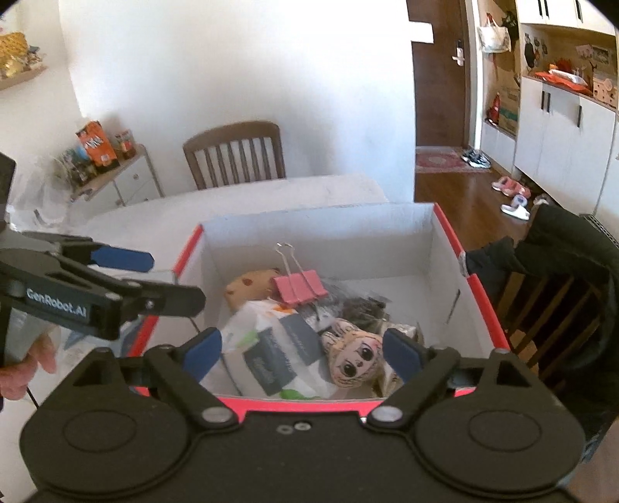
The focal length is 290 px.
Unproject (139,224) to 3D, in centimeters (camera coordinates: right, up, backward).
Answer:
(-39.6, 10.0, -61.2)

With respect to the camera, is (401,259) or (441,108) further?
(441,108)

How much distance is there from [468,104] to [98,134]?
3.09m

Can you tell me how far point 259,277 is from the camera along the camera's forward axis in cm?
33.3

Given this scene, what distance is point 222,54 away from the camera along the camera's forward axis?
36.73 inches

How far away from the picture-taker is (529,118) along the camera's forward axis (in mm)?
1461

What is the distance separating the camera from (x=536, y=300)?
0.48 metres

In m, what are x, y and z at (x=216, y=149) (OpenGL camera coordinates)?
(-0.398, 0.527, -1.198)

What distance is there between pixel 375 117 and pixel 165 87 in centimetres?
95.9

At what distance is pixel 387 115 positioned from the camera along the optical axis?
1097 mm

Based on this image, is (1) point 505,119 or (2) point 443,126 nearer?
(1) point 505,119

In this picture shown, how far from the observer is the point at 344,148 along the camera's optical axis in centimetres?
121.7

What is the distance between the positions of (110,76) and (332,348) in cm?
154.6

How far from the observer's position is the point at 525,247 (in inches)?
18.31

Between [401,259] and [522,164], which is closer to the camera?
[401,259]

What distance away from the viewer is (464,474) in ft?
0.11

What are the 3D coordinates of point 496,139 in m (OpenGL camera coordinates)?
(1.787, 1.172, -2.041)

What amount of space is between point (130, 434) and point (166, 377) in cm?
2.6

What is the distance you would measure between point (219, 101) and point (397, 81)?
2.535ft

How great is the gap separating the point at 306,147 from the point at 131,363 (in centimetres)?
127.6

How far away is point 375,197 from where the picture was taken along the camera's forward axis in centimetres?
53.0

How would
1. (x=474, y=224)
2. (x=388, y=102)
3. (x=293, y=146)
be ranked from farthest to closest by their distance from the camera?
(x=474, y=224), (x=293, y=146), (x=388, y=102)

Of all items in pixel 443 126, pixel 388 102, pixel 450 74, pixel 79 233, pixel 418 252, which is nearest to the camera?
pixel 418 252
